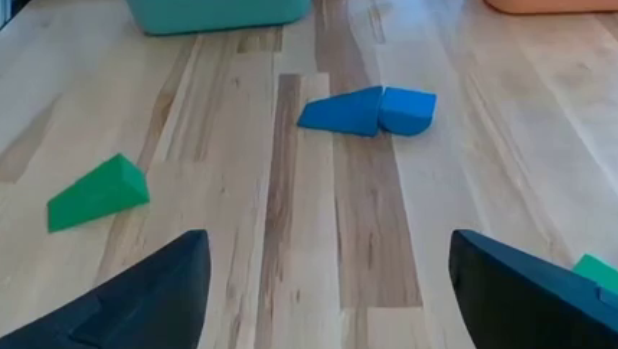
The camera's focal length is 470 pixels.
(1) From the camera's point of view, is pixel (35, 165) more than 30 inches away? Reply YES or NO.
Solution: NO
(2) From the camera's point of view, is the blue block at (366, 113) more than 20 inches away? Reply YES or NO.
Solution: NO
(3) From the camera's point of view, is pixel (320, 117) more than 20 inches away? Reply YES or NO.
Solution: NO
